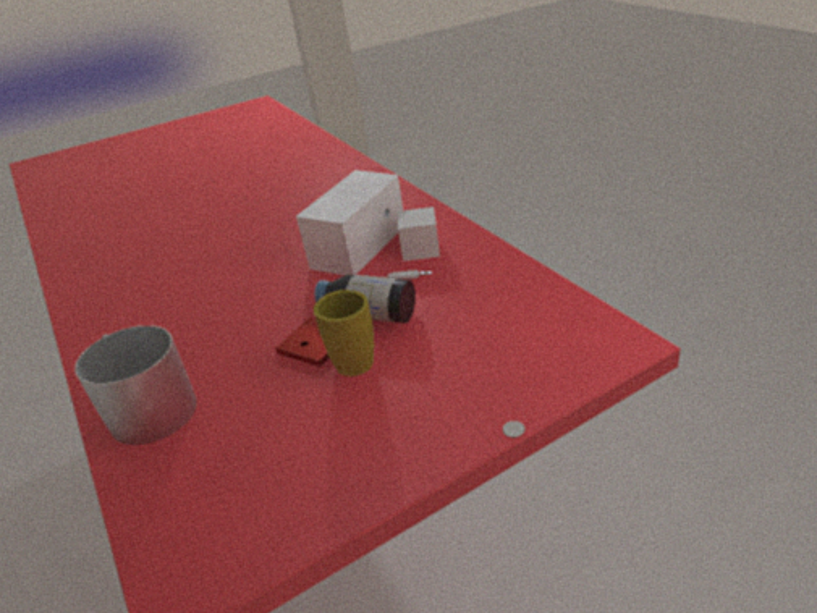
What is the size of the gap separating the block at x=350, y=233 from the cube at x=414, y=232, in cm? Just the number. 2
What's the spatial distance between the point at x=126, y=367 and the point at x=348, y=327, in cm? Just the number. 24
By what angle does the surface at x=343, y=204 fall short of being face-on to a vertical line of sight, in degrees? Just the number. 0
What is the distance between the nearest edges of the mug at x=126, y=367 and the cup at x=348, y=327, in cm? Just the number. 14
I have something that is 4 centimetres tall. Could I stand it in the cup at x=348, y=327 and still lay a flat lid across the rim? Yes
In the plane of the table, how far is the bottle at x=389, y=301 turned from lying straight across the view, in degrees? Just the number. 21
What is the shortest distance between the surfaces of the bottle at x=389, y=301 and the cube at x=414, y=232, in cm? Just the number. 10
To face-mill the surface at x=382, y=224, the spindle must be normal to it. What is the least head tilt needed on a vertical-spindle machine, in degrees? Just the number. 89
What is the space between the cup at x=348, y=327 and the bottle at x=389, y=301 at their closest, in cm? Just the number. 4
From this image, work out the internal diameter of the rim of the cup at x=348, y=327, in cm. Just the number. 5
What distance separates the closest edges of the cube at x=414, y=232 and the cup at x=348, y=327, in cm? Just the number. 19
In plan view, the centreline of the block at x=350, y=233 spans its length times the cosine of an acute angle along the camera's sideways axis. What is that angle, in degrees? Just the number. 62
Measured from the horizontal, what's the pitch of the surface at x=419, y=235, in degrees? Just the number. 89
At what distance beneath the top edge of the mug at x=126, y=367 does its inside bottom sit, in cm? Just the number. 7
